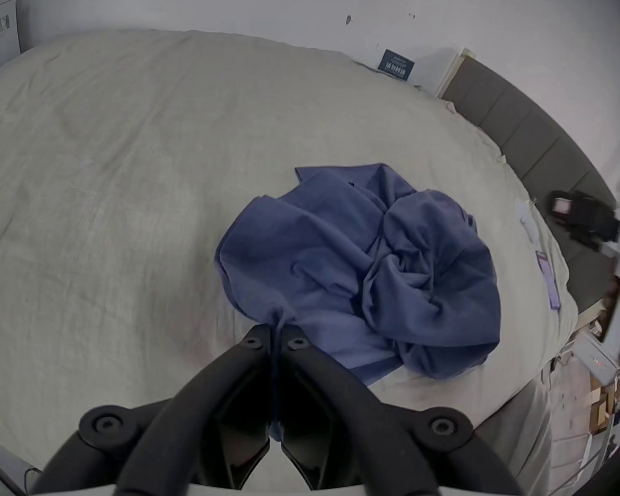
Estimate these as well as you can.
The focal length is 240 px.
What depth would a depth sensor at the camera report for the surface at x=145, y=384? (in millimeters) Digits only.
123

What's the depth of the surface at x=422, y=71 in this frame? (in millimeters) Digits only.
913

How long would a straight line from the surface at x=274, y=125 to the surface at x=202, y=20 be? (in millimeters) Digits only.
855

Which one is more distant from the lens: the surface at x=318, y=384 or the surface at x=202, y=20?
surface at x=202, y=20

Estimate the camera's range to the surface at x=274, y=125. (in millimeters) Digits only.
310

